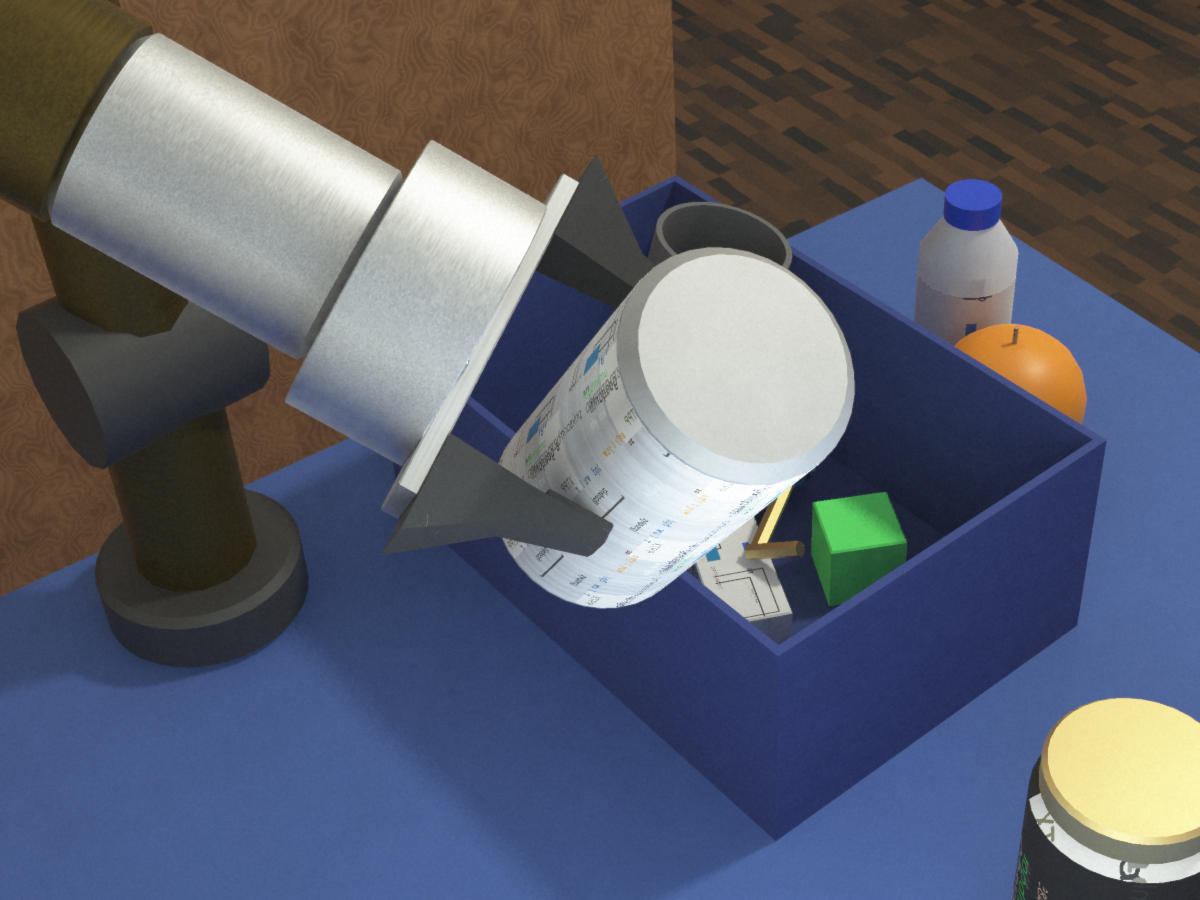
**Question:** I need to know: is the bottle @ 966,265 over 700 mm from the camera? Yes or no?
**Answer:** Yes

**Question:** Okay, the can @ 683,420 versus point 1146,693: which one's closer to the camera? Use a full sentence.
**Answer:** For the can @ 683,420 versus point 1146,693, closer to the camera is the can @ 683,420.

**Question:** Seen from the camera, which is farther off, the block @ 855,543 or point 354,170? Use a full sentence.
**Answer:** Ranking the block @ 855,543 and point 354,170 by depth, the farther comes out as the block @ 855,543.

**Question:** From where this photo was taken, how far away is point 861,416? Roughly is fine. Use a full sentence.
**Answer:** Point 861,416 is at a depth of 996 mm.

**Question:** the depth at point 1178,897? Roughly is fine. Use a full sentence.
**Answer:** Relative to the camera, point 1178,897 sits at a depth of 690 mm.

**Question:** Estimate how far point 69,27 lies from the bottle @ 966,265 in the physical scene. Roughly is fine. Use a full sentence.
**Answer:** The bottle @ 966,265 and point 69,27 sit about 622 mm from each other.

